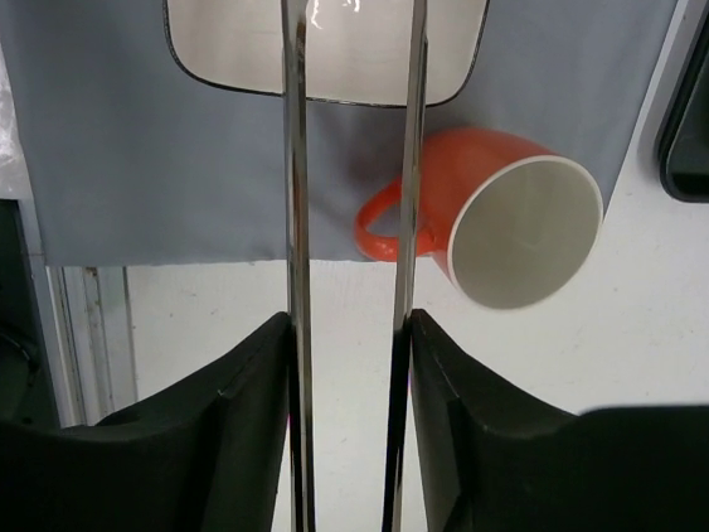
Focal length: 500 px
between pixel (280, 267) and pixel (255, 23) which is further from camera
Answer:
Pixel (280, 267) is the more distant one.
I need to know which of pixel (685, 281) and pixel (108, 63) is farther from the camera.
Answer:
Farther: pixel (685, 281)
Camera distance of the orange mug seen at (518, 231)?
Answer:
Around 10.9 in.
